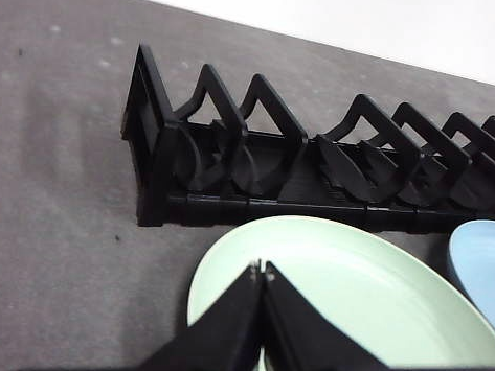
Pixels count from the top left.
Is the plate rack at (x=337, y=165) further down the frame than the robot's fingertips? No.
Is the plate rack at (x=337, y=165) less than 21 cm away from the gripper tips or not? No.
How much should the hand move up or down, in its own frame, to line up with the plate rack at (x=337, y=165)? Down 6.6 cm.
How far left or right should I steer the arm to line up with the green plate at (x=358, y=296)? Right 6.6 cm.
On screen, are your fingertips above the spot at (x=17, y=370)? Yes.
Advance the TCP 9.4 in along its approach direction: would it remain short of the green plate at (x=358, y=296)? No.
